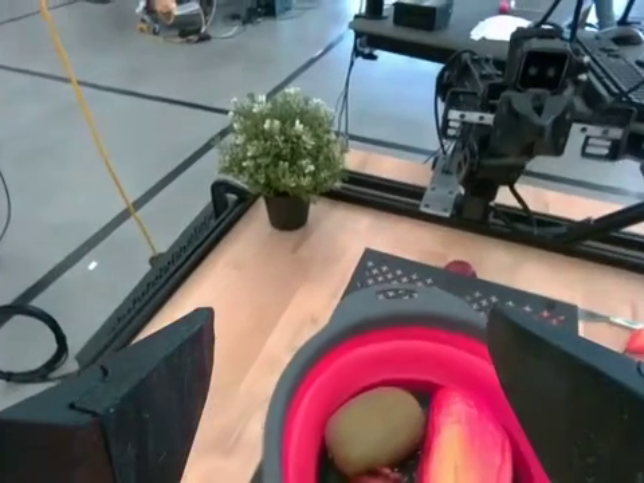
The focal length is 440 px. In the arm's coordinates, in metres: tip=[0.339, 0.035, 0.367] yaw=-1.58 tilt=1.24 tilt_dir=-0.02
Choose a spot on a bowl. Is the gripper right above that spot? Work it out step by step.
Bowl: pixel (415, 352)
Going straight down, the gripper lands: below the image
Offset right in the image: about 0.074 m
Offset up in the image: about 0.130 m
Image right, in the arm's axes = (cos(yaw), sin(yaw)) = (cos(-1.58), sin(-1.58)) = (-0.009, -1.000)
Image up, in the arm's axes = (-sin(yaw), cos(yaw)) = (1.000, -0.009)
Move = offset right * image right + offset up * image up = 0.074 * (-0.009, -1.000) + 0.130 * (1.000, -0.009) = (0.129, -0.075) m
Target = tip + move = (0.339, 0.035) + (0.129, -0.075) = (0.468, -0.040) m
Length of the move = sqrt(0.129^2 + (-0.075)^2) = 0.149 m
Lined up (within 0.02 m)? 0.149 >= 0.02, so no
